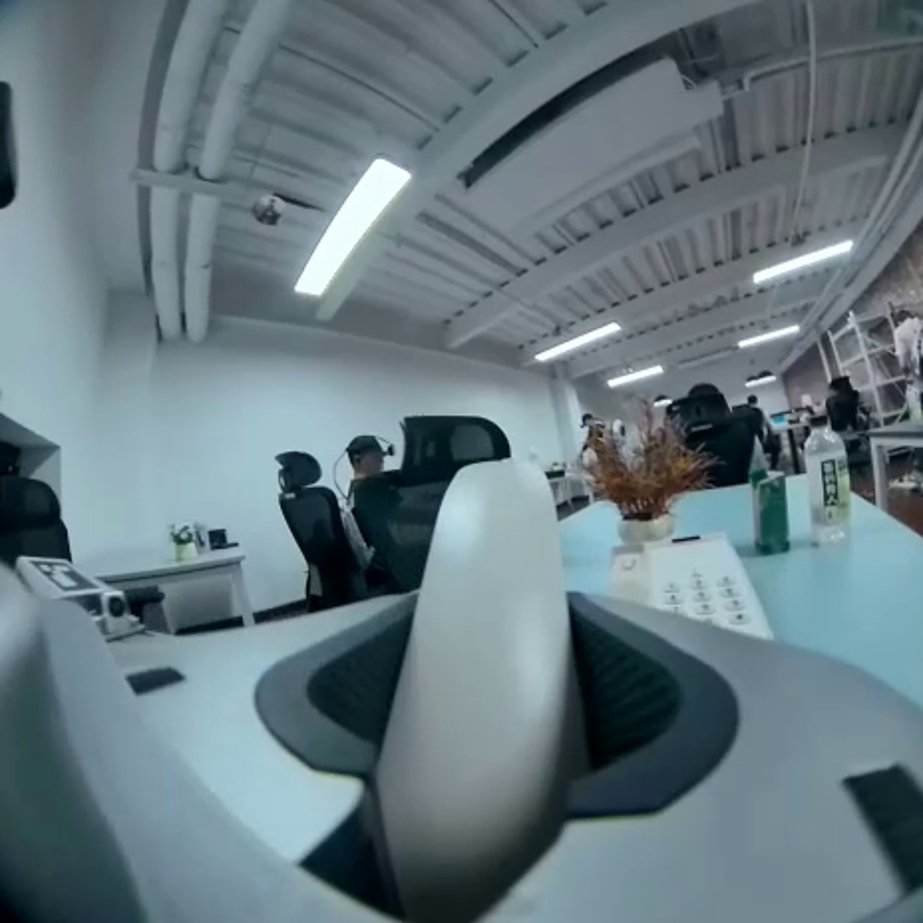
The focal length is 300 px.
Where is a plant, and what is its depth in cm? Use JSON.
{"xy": [645, 478], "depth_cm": 44.6}
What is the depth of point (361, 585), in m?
1.31
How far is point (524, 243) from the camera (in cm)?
239.2
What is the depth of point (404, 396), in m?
3.19
